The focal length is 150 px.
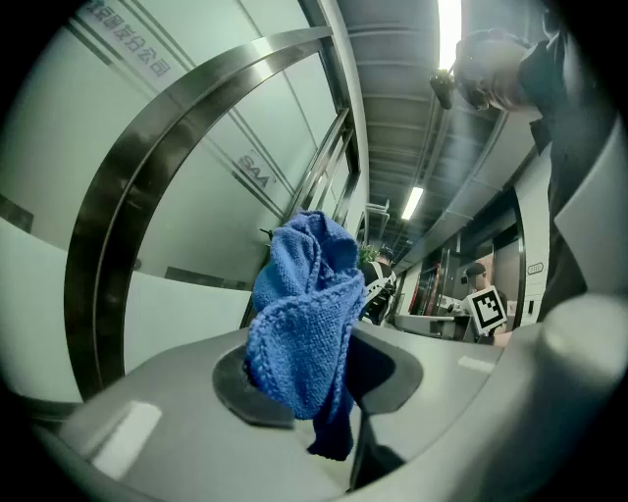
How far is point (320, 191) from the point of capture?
119.7 centimetres

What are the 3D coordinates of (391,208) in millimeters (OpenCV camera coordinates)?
(2116, -1127, 3707)

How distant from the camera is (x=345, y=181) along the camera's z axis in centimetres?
181.4

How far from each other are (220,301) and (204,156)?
611mm

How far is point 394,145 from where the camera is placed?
6.808ft

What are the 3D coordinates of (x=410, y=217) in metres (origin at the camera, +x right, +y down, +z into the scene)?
(2.476, -0.825, 3.344)

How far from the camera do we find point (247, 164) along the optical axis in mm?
557

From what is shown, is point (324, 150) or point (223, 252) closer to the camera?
point (223, 252)

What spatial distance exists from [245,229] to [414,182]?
3.235 metres

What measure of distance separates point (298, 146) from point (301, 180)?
8.82 inches

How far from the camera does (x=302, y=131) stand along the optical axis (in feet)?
2.606

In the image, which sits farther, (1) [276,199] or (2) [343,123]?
(2) [343,123]

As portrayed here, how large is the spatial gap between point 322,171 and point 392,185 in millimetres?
2665

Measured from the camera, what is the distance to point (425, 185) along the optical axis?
7.873ft

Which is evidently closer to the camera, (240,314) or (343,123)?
(240,314)

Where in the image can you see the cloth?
(304,315)

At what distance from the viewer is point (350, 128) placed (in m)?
1.291

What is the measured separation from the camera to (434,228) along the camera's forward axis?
10.443 ft
